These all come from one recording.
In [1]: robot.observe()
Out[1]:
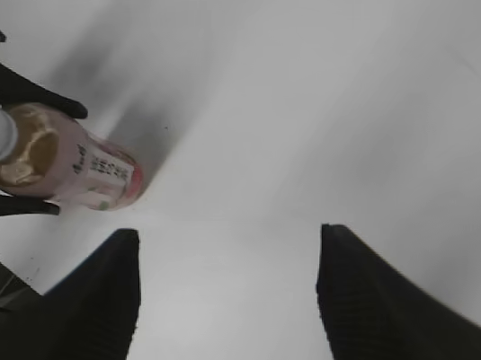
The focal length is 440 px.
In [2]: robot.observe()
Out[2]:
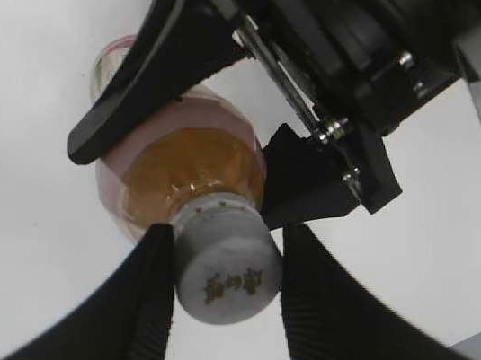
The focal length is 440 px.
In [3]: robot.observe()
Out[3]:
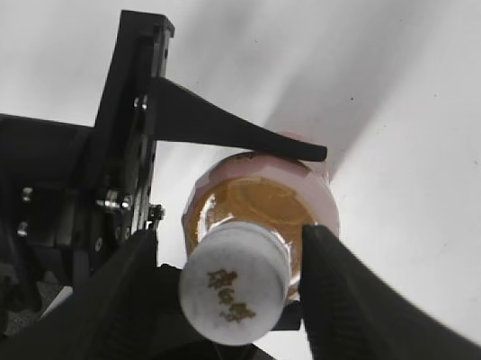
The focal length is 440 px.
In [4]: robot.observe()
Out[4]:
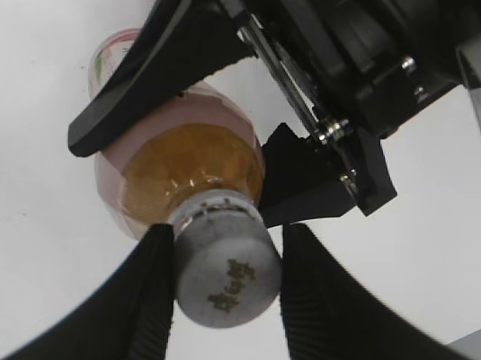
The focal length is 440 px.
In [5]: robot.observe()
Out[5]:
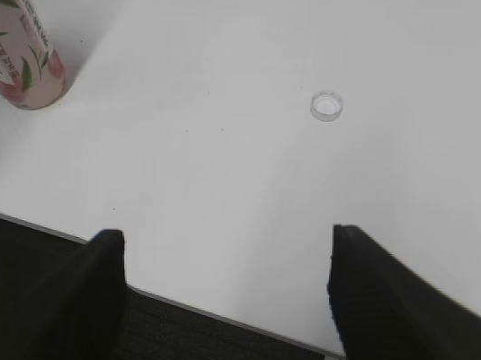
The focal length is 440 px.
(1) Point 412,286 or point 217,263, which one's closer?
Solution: point 412,286
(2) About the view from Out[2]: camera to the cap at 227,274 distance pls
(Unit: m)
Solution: 0.111
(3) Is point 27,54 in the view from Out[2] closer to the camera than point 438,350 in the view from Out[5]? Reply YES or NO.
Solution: NO
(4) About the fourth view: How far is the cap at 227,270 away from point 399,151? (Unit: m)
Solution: 0.332
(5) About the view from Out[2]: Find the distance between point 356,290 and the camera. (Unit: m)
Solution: 0.086
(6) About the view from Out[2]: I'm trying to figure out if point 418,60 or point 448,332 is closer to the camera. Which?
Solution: point 418,60
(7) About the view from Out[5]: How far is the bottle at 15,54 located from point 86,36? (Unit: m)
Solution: 0.119
